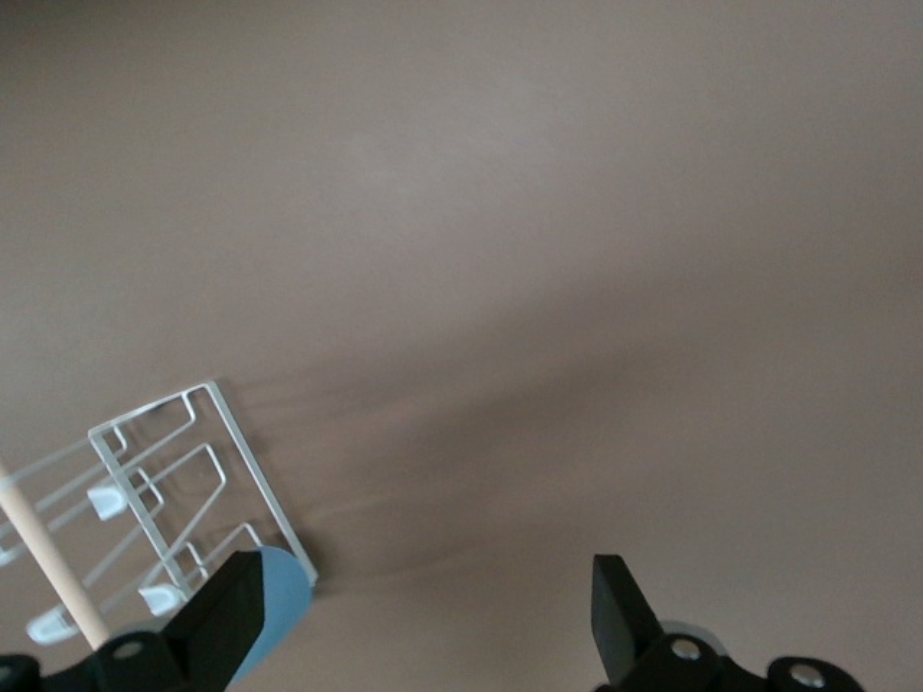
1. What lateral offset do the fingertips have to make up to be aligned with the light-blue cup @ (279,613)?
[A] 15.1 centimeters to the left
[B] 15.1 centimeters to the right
[A]
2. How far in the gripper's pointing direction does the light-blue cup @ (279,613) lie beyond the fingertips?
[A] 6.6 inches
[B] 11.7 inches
[B]
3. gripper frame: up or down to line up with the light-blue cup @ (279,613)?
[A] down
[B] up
[A]
